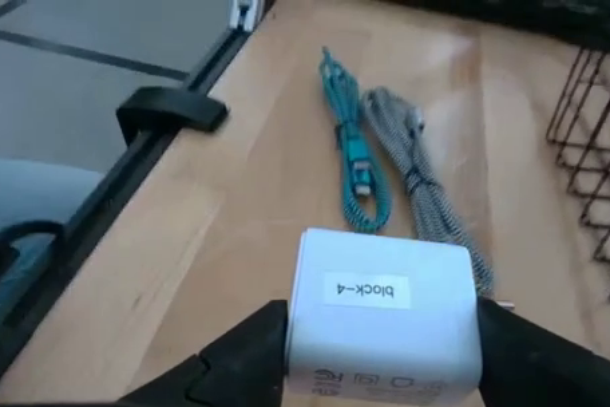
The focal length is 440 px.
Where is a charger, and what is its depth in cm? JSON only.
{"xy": [381, 342], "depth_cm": 9.2}
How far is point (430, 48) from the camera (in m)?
0.36
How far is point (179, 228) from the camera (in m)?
0.21
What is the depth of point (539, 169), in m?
0.27
